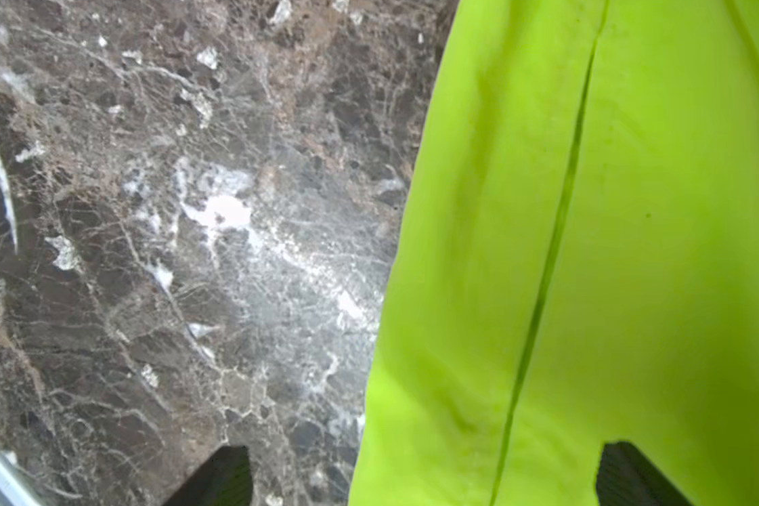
From the tips of the fingers, how far is it to the fabric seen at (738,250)? About 9.7 cm
